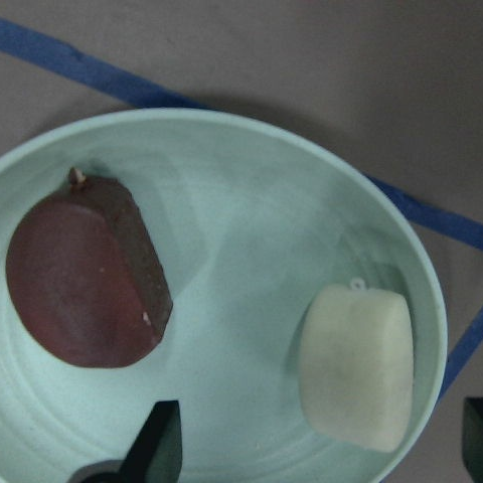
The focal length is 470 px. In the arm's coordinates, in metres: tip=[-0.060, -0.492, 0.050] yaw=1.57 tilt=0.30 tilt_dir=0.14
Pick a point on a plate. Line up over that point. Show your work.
Plate: at (258, 218)
Where the gripper would land: (313, 381)
Offset right in the picture ≈ -0.019 m
Offset up in the picture ≈ 0.054 m
Picture right, in the arm's axes = (cos(yaw), sin(yaw)) = (cos(1.57), sin(1.57)) = (0.001, 1.000)
Picture up, in the arm's axes = (-sin(yaw), cos(yaw)) = (-1.000, 0.001)
Move = offset right * picture right + offset up * picture up = -0.019 * (0.001, 1.000) + 0.054 * (-1.000, 0.001) = (-0.054, -0.019) m
Target = tip + move = (-0.060, -0.492) + (-0.054, -0.019) = (-0.114, -0.511) m
Length of the move = sqrt((-0.054)^2 + (-0.019)^2) = 0.057 m
Lined up already (within 0.02 m)? 0.057 >= 0.02, so no
